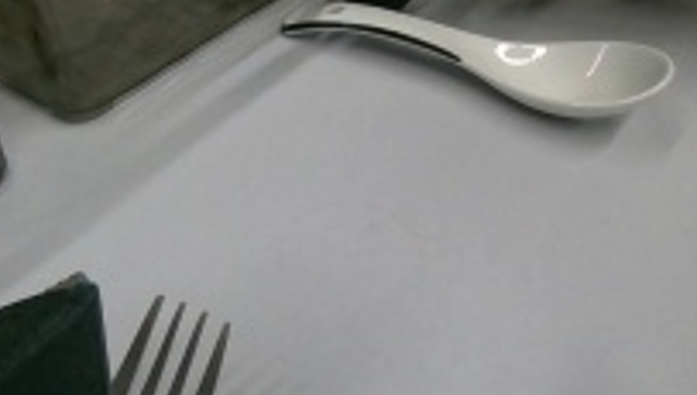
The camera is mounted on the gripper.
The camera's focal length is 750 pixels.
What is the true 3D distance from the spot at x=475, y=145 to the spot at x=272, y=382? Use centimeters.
10.7 cm.
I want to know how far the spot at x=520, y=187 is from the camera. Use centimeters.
22.5 cm.
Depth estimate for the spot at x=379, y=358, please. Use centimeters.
17.7 cm.
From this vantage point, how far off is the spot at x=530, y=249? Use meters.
0.206 m.
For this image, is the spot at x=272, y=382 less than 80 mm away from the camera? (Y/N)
N.
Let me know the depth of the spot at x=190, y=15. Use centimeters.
25.2 cm.
